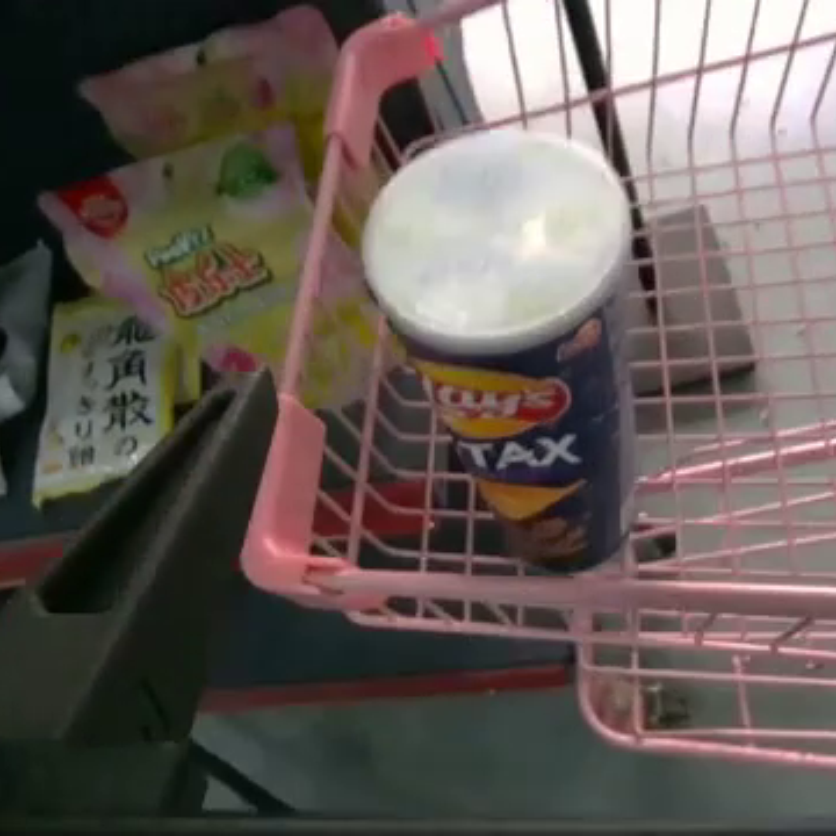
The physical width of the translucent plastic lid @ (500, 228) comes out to 67 millimeters.
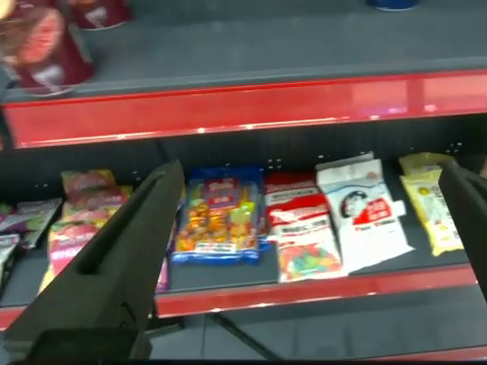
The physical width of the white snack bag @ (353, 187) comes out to 125 millimeters.
